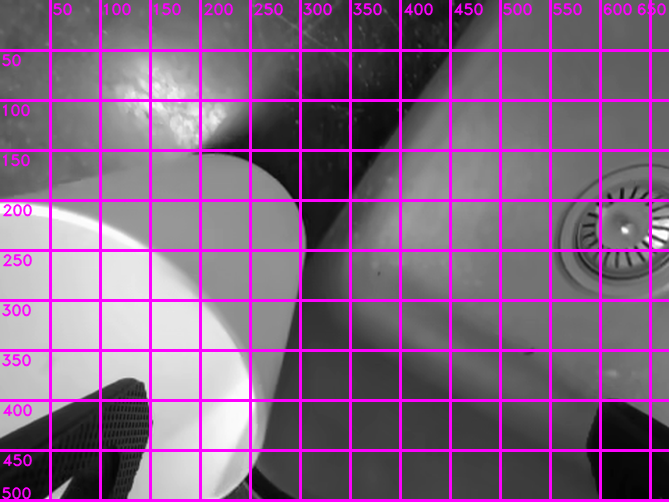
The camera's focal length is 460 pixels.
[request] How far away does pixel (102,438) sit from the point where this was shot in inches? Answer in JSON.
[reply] {"answer_in": 3.3}
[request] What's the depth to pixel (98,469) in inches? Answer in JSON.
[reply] {"answer_in": 3.3}
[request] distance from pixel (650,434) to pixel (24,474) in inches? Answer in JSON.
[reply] {"answer_in": 3.9}
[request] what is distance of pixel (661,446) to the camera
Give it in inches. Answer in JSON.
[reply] {"answer_in": 2.8}
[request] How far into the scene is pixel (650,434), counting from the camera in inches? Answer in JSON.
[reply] {"answer_in": 2.9}
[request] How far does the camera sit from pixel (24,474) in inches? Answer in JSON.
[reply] {"answer_in": 2.6}
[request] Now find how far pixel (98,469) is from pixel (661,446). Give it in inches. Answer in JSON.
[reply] {"answer_in": 3.8}
